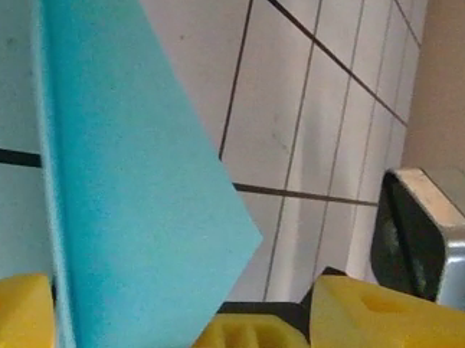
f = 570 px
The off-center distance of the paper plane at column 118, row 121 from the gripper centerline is 1.5 centimeters to the left.
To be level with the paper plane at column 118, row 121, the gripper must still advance 5.6 centimeters.
